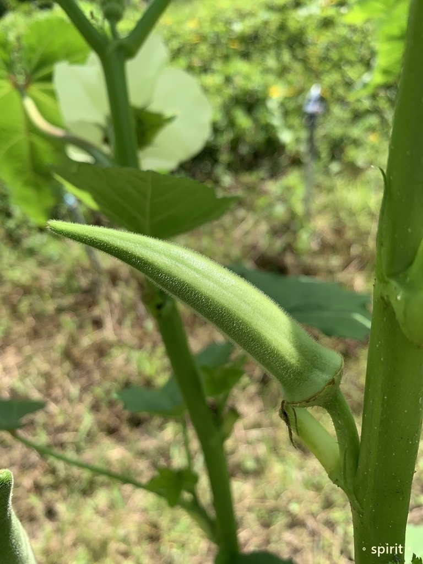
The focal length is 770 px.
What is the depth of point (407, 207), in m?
0.258
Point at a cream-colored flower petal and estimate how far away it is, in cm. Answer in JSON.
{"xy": [183, 124], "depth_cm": 41.9}
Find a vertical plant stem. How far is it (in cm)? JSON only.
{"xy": [177, 325], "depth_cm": 36.8}
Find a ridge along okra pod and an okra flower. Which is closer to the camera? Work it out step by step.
Ridge along okra pod: pixel (227, 310), depth ≈ 26.2 cm
Okra flower: pixel (149, 102), depth ≈ 40.9 cm
Depths: 26.2 < 40.9
Closer to the camera: ridge along okra pod
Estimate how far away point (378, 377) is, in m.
0.271
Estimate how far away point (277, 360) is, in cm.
26.6
